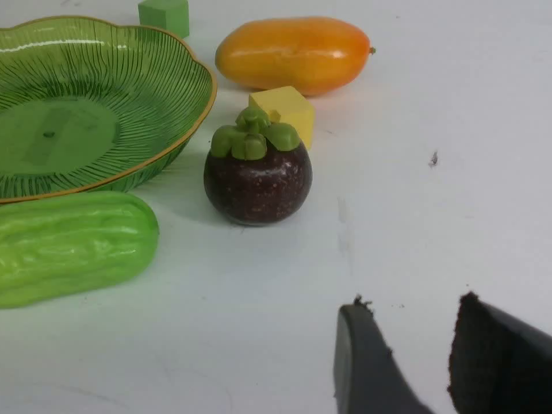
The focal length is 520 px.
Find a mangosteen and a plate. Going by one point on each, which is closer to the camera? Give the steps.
Mangosteen: pixel (258, 174), depth ≈ 27.8 cm
Plate: pixel (46, 108), depth ≈ 40.0 cm
Comparison: 27.8 < 40.0
Answer: mangosteen
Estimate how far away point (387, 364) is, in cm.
8.8
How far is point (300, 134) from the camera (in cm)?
35.3
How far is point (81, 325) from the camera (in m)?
0.265
